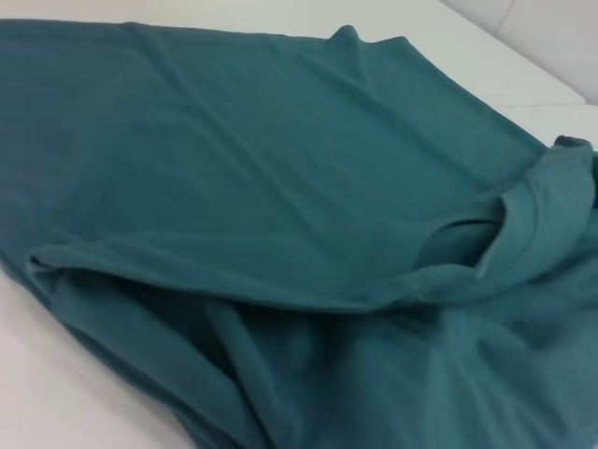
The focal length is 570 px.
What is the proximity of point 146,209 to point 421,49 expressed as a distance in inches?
20.11

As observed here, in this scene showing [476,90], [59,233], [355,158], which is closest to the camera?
[59,233]

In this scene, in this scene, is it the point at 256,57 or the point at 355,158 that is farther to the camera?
the point at 256,57

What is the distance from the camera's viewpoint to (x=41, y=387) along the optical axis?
20.3 centimetres

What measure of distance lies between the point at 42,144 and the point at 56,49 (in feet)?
0.37

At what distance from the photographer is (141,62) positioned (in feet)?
1.34

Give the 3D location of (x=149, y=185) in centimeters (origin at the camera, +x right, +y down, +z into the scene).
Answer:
(-7.8, -2.3, 31.0)

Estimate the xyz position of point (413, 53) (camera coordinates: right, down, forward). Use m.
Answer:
(0.132, -0.192, 0.628)

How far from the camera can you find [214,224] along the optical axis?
0.997 feet

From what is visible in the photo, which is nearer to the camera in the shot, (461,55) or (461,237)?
(461,237)

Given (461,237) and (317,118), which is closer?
(461,237)

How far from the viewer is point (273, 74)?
18.56 inches

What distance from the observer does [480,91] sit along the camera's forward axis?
65.3 centimetres

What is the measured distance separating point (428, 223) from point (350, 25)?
336 millimetres

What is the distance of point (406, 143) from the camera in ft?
1.49

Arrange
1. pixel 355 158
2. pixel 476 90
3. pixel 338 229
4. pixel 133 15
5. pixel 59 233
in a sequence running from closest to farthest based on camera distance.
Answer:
pixel 59 233 < pixel 338 229 < pixel 355 158 < pixel 133 15 < pixel 476 90

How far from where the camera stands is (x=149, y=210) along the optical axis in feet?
0.97

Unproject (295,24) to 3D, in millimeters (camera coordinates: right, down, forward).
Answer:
(3, -215, 603)

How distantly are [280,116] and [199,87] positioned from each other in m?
0.06

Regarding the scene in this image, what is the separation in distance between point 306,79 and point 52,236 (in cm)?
28.9

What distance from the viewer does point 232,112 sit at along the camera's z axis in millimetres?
399

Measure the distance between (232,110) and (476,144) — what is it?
8.89 inches

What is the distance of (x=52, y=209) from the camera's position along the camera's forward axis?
0.892ft
